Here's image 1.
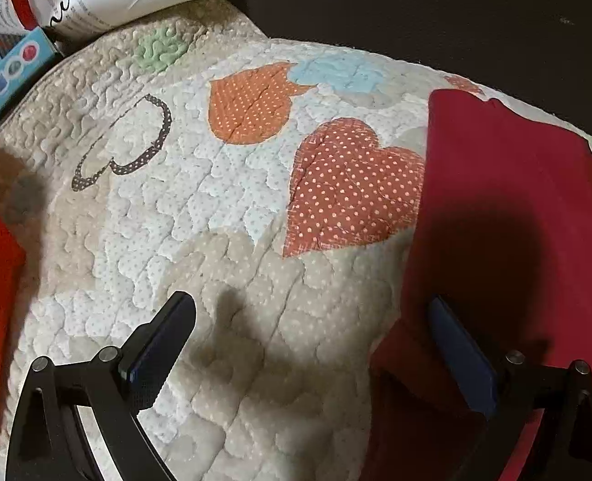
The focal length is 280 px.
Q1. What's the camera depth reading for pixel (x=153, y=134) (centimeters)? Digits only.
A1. 20.3

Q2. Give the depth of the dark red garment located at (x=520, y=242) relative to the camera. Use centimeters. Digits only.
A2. 10.4

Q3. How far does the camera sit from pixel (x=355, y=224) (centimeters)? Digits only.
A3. 14.6

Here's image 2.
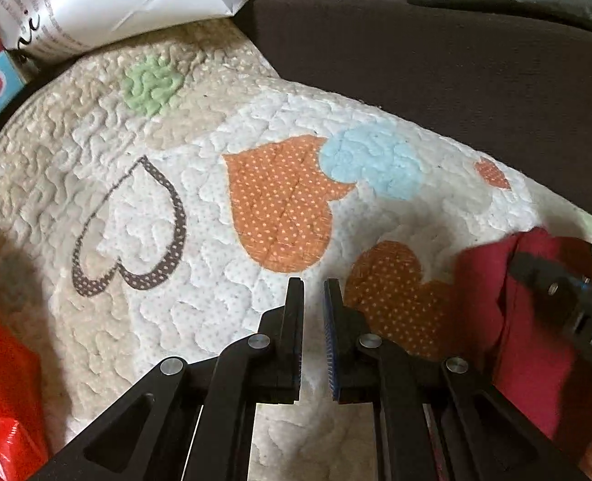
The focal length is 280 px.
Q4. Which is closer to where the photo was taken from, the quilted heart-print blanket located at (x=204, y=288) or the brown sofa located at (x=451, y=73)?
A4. quilted heart-print blanket

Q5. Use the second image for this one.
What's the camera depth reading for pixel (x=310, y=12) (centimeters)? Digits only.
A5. 21.7

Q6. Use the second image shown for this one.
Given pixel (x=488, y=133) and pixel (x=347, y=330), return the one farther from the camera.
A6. pixel (x=488, y=133)

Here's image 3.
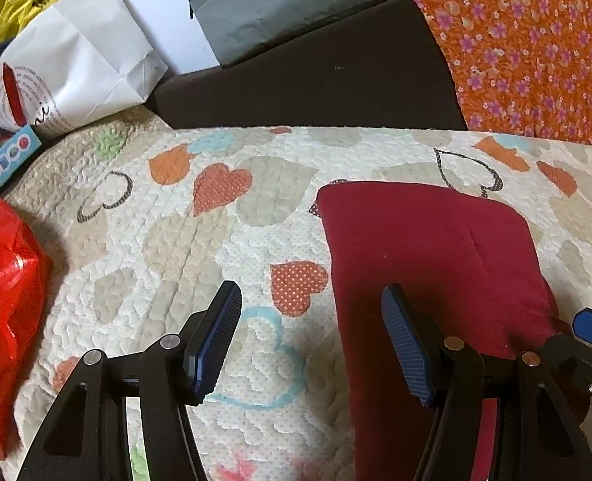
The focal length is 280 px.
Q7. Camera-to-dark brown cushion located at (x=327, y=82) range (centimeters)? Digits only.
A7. 43.6

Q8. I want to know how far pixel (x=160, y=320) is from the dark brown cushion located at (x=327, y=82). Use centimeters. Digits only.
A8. 44.4

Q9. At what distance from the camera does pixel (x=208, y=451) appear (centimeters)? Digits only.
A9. 16.3

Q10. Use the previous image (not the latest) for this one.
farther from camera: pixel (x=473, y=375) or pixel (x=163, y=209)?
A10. pixel (x=163, y=209)

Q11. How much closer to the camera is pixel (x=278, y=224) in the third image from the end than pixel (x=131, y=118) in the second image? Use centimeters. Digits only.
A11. 8.5

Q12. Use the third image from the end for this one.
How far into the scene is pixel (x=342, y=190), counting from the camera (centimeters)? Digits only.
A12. 15.6

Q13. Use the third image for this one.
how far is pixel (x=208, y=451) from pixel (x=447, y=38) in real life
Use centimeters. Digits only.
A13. 61.5

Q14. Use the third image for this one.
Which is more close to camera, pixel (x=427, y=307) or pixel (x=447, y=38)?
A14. pixel (x=427, y=307)

